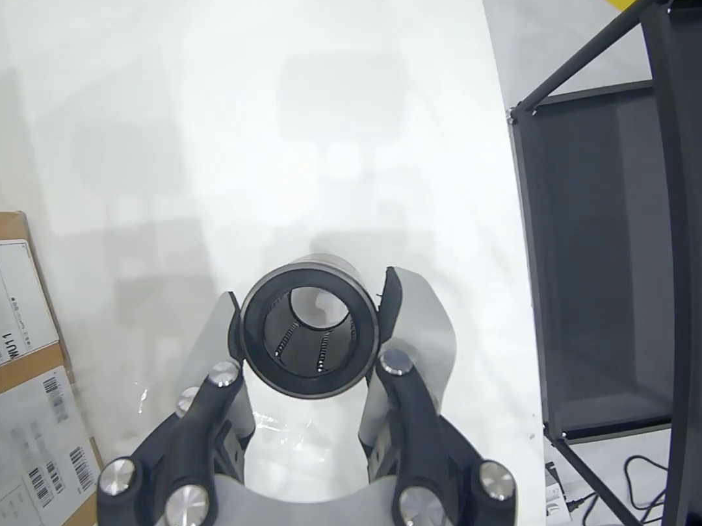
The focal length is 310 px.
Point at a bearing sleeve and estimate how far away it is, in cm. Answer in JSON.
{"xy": [303, 361], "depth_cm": 12.7}
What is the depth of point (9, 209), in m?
0.206
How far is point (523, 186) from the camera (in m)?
0.677
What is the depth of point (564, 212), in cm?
65.0
